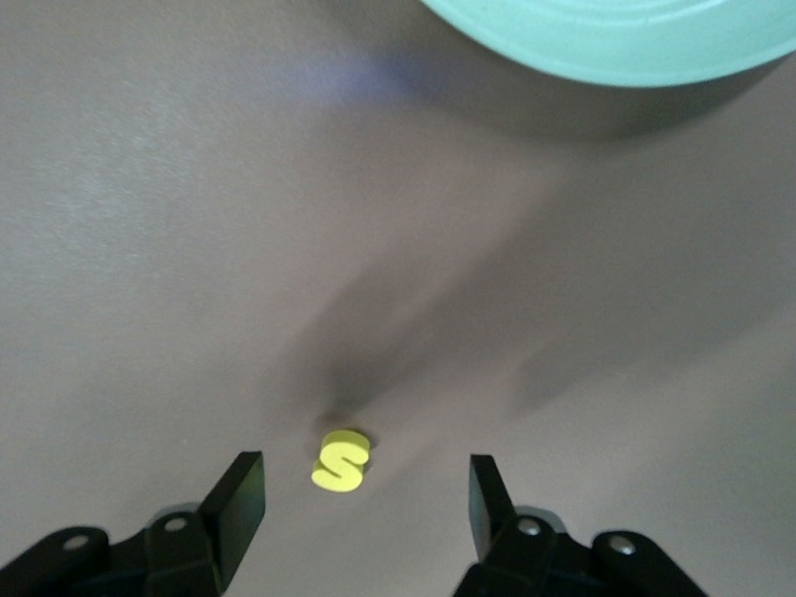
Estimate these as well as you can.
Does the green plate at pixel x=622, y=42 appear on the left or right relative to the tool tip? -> Right.
